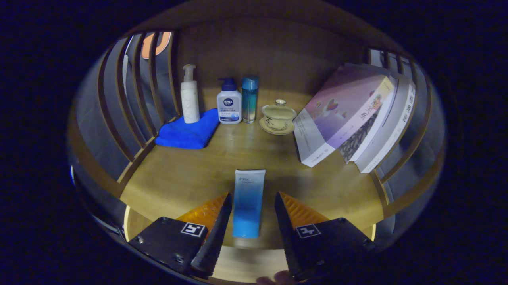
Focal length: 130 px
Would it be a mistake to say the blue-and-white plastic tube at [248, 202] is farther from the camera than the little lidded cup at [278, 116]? Yes.
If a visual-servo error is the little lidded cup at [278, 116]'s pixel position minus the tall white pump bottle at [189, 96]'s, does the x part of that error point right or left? Right.
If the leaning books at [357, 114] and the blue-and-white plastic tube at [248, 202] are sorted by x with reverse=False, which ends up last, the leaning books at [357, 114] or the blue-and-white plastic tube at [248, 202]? The leaning books.
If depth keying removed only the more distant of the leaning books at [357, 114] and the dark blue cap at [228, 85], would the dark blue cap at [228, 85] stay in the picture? No.
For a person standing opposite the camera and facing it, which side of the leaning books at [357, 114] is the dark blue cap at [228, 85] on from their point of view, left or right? Right.
